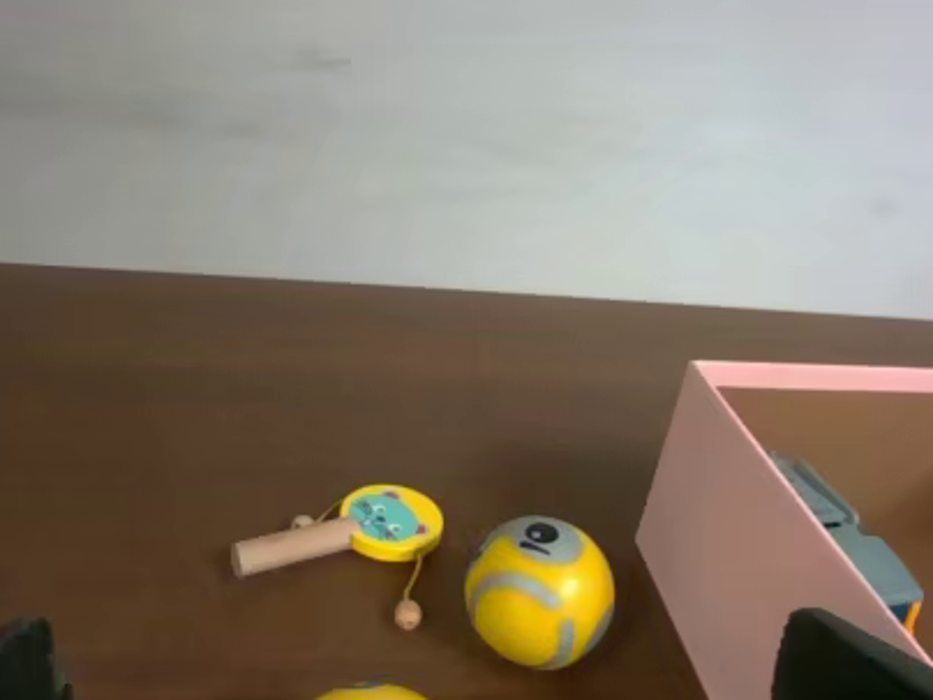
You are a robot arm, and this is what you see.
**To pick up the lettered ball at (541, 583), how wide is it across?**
5.4 cm

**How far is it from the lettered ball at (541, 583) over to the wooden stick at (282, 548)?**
11.8 cm

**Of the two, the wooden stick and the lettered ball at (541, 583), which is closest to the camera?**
The lettered ball

